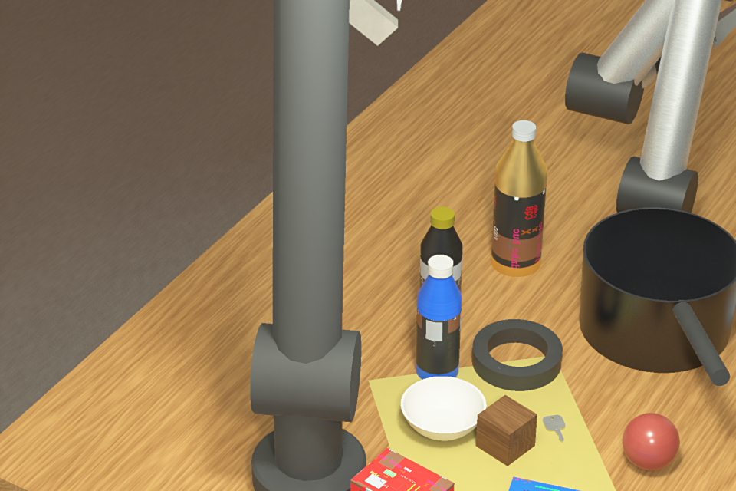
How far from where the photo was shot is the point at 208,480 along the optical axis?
2095 millimetres

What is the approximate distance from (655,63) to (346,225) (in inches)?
18.96

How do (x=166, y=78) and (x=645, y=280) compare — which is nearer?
(x=645, y=280)

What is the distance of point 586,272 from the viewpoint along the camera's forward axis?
2255 millimetres

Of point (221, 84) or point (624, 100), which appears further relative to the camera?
point (221, 84)

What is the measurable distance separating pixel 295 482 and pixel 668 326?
0.507 metres

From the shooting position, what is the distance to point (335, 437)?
202.8 centimetres

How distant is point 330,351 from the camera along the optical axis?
195.5 centimetres

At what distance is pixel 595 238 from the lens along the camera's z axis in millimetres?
2318

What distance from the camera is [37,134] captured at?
4.355 m

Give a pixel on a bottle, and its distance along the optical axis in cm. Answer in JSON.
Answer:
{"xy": [519, 205], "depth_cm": 234.1}

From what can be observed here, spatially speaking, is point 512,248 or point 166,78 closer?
point 512,248

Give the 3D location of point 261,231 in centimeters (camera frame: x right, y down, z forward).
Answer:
(-14.7, -2.0, 249.4)

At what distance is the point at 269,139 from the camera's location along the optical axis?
4.340 meters

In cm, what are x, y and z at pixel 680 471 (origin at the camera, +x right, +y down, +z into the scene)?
(36.6, 26.5, 210.9)

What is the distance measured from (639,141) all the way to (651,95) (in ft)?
0.442

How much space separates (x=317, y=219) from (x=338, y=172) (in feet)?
0.178

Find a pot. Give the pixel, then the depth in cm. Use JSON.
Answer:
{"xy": [659, 271], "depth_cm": 239.4}

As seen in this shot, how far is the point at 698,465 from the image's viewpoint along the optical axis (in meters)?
2.117
